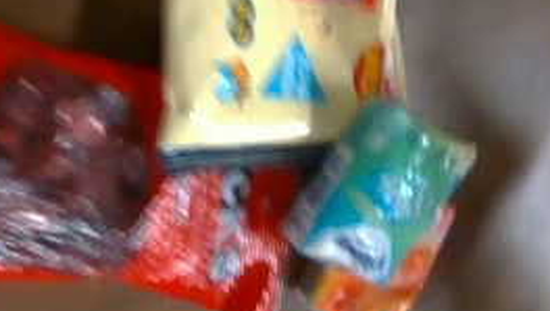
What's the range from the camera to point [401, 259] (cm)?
30.8 cm
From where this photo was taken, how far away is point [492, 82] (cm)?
36.7 cm
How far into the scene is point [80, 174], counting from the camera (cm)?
26.4 cm
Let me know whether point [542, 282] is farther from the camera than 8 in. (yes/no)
Yes
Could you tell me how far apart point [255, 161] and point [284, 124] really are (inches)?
0.8 in
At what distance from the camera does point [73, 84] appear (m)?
0.259 m
